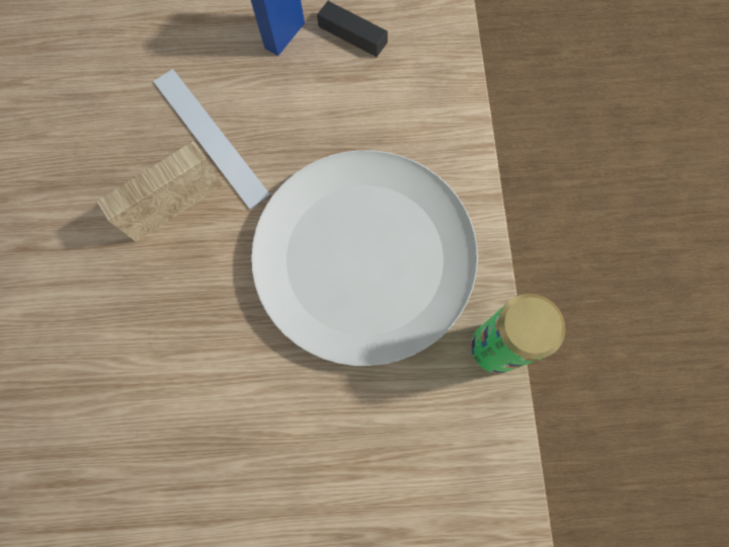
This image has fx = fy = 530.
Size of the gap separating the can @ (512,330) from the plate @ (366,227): 22 mm
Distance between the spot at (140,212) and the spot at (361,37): 325 mm
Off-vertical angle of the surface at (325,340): 63°
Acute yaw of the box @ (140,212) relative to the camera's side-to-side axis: 36°
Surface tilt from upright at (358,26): 90°
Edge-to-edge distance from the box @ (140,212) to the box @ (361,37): 227 mm
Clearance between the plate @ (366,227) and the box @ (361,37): 139 mm
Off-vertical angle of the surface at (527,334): 90°
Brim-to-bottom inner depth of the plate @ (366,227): 20 mm
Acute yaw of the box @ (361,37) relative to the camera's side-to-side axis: 32°
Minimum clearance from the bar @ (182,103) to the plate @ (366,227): 22 mm
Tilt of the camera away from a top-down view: 16°
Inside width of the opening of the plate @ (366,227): 234 mm
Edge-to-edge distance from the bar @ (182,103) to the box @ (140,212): 8 mm
